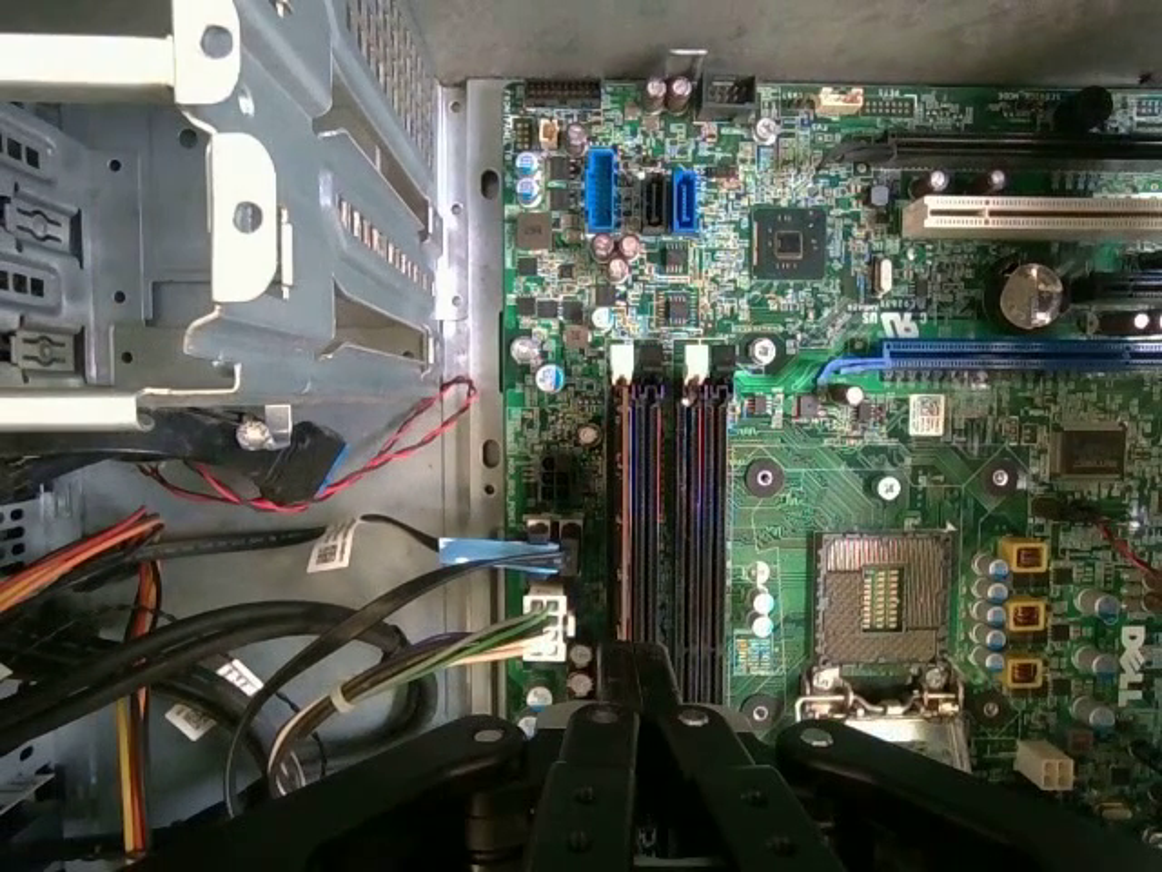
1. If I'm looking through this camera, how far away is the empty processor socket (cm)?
22.6
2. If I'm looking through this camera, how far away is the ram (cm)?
21.2
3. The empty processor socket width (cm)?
4.1
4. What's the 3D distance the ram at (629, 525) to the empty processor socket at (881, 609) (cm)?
8.7
